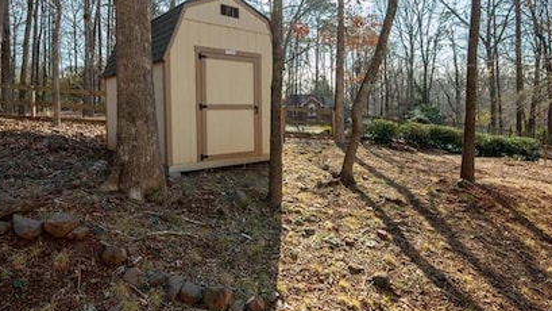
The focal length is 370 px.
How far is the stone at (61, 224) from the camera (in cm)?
271.9
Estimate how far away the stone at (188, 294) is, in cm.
251.8
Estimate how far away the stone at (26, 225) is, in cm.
265.3
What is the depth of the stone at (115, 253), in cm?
265.0
